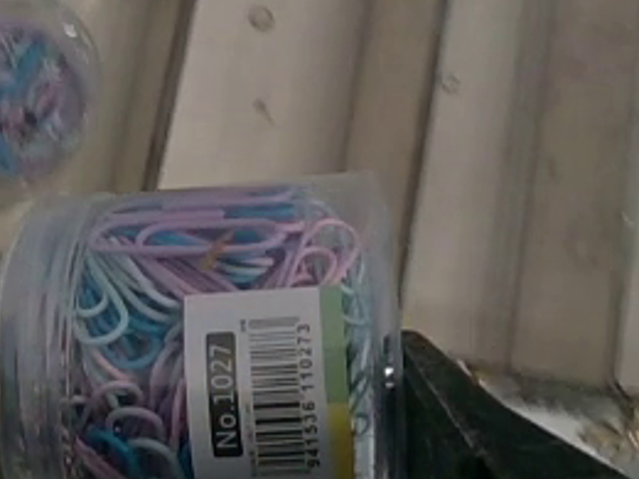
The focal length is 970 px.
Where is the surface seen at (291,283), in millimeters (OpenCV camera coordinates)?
(-4, 5, 117)

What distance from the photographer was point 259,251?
0.120 metres

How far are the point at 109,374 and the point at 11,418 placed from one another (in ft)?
0.049

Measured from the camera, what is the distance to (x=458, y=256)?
363 mm

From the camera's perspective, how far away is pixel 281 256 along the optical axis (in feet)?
0.391

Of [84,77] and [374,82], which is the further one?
[374,82]

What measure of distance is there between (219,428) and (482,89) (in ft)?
0.931

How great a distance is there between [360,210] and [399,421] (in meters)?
0.027

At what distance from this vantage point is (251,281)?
0.386ft

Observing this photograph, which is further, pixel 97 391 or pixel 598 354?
pixel 598 354

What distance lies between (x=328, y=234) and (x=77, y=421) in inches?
1.51

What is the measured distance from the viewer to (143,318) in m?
0.117

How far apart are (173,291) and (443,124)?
26.1 centimetres

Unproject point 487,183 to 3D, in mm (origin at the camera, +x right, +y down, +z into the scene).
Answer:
(63, -21, 371)

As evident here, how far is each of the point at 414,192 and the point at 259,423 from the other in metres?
0.192

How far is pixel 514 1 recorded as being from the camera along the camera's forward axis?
0.386m

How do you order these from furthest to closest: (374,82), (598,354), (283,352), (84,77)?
(374,82), (598,354), (84,77), (283,352)

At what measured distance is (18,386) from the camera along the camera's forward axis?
118 mm

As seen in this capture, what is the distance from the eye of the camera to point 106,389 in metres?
0.115

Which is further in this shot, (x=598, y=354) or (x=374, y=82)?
(x=374, y=82)

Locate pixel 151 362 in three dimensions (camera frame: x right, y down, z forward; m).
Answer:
(-0.020, 0.015, 0.115)

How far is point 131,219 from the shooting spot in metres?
0.127

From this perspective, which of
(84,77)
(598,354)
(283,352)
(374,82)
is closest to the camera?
(283,352)
